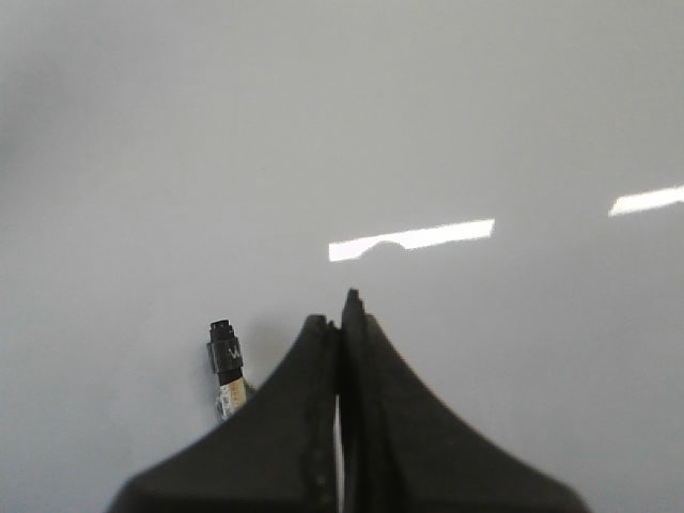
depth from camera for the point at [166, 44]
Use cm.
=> 40.5 cm
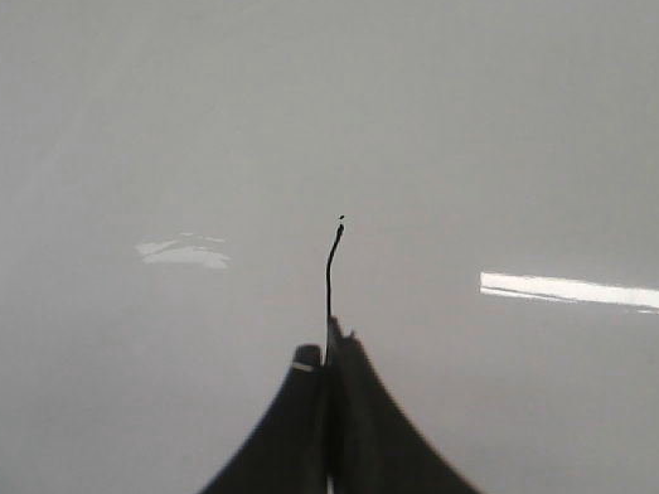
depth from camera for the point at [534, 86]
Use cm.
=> 42.7 cm
